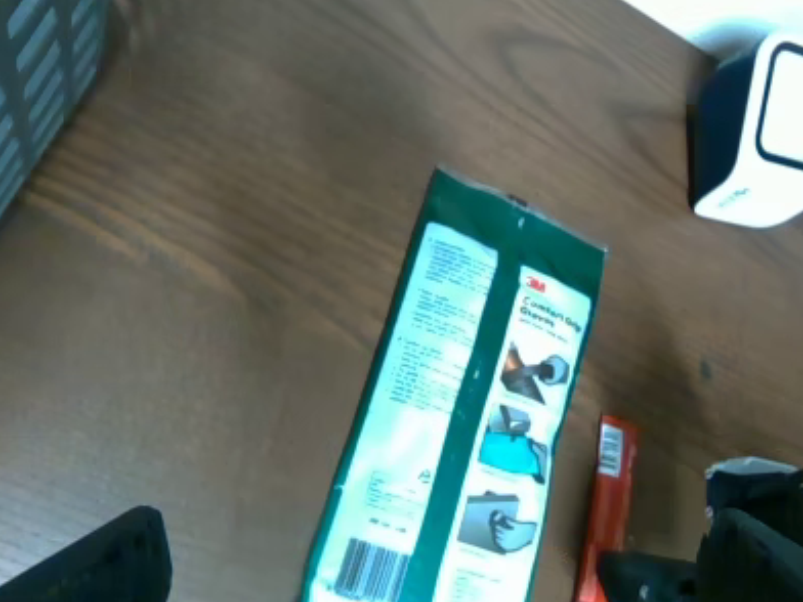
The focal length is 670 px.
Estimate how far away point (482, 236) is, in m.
0.439
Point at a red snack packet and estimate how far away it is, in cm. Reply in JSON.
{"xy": [617, 435], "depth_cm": 45.3}
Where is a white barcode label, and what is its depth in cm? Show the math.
Pixel: (371, 574)
Edges: (340, 565), (401, 584)
Size in the image = √((401 − 340)² + (584 − 565)²) = 64 px
Real size ≈ 3.6 cm
Depth = focal length × real size / size in the image = 670 × 3.6 / 64 = 37.7 cm
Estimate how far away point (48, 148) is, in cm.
35.8
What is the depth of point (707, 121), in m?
0.514
